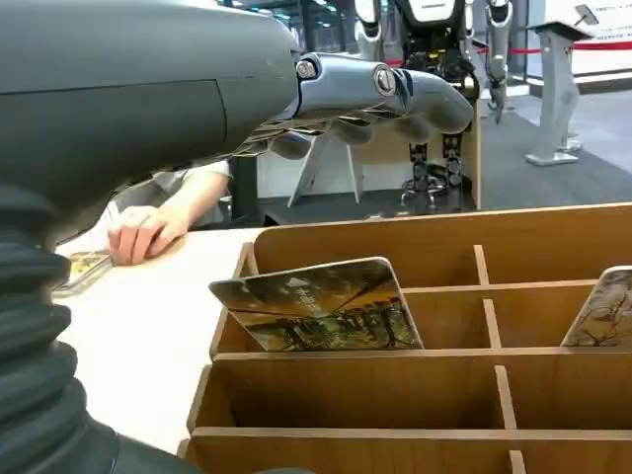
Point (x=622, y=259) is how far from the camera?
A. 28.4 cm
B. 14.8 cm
B.

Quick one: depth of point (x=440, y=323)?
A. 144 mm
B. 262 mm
A.

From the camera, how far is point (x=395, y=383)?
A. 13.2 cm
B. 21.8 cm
A.

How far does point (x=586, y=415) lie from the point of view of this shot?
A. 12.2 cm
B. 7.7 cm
A.

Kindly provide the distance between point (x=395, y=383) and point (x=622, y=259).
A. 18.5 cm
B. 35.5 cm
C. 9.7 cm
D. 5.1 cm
C.

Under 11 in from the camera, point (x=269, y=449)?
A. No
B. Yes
B.

